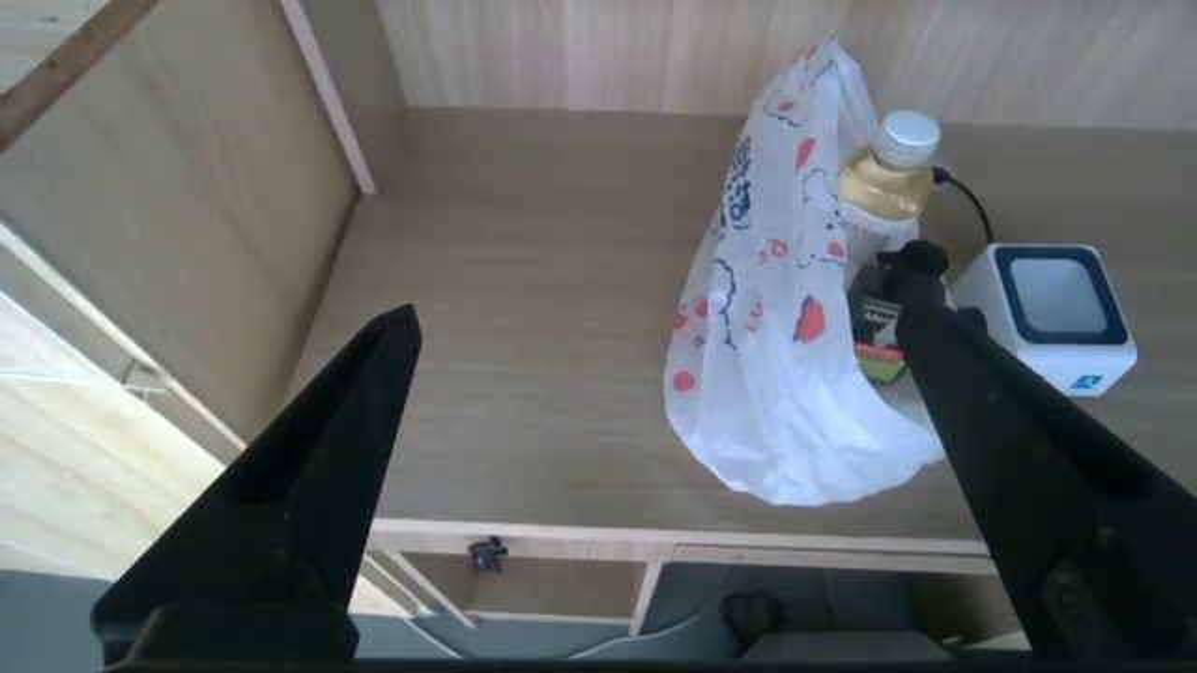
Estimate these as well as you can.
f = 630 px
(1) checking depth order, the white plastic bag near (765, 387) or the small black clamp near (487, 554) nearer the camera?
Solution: the white plastic bag
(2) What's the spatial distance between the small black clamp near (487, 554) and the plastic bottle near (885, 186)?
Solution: 39.4 centimetres
